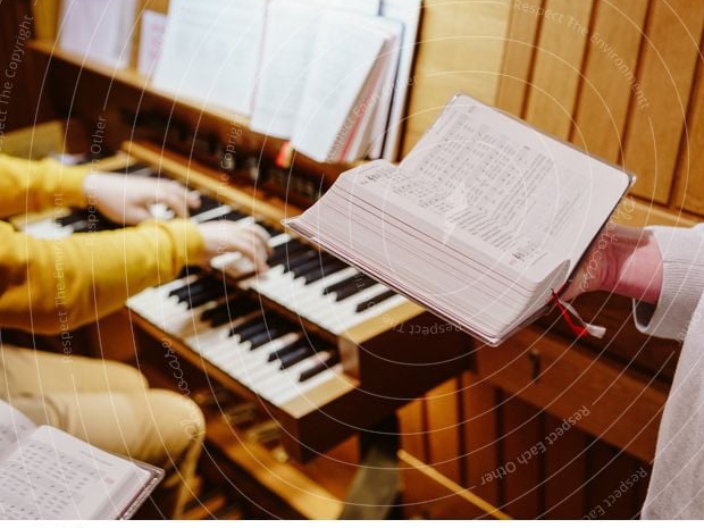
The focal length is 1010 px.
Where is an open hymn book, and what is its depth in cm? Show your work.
Position in the image: (472, 217)
Edge pixels: (288, 227), (616, 207)
Apparent size = √((616 − 288)² + (227 − 207)²) = 329 px
Real size ≈ 20.4 cm
Depth = focal length × real size ÷ apparent size = 1010 × 20.4 ÷ 329 = 62.6 cm
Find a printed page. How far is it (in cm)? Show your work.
Position in the image: (513, 183)
Edge pixels: (418, 144), (604, 221)
Apparent size = √((604 − 418)² + (221 − 144)²) = 201 px
Real size ≈ 12.9 cm
Depth = focal length × real size ÷ apparent size = 1010 × 12.9 ÷ 201 = 64.8 cm
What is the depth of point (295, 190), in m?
0.900
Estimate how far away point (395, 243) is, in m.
0.618
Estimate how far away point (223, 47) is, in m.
0.887
